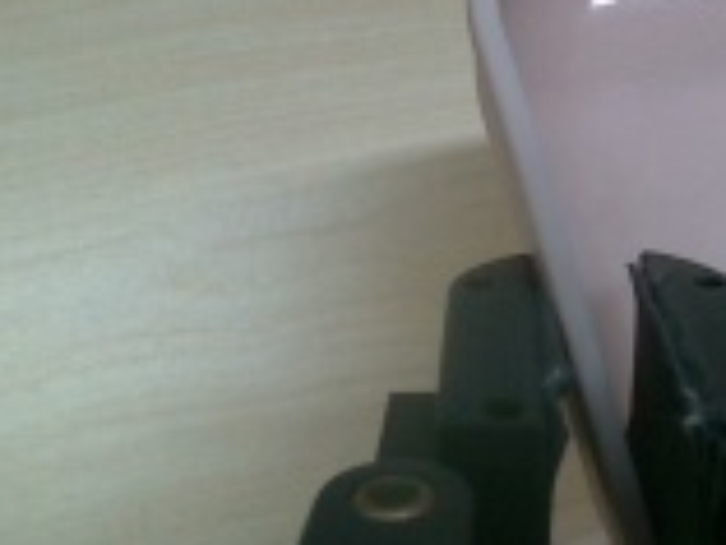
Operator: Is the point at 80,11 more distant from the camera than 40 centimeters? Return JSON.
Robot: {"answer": false}
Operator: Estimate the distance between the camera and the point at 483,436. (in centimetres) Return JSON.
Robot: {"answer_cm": 7.8}
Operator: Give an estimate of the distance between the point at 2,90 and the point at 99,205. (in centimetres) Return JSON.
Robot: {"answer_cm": 2.7}
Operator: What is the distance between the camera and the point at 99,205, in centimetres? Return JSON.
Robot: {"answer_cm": 19.4}
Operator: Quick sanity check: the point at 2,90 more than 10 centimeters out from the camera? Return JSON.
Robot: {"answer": true}
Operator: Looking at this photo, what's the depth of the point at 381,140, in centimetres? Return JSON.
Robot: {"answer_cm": 20.1}
